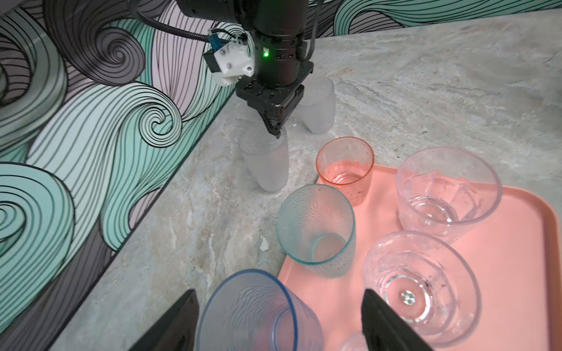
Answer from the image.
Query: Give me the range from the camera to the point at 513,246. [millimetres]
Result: Roughly 247 mm.
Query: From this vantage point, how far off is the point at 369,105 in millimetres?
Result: Roughly 432 mm.
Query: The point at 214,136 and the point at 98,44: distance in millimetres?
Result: Roughly 273 mm.
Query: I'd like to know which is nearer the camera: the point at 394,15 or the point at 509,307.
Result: The point at 509,307.
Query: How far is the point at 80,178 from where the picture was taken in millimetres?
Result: Roughly 421 mm.
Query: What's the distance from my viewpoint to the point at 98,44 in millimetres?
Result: Roughly 410 mm.
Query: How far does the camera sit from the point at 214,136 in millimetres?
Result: Roughly 562 mm.
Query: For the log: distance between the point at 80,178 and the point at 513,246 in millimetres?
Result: Roughly 684 mm.
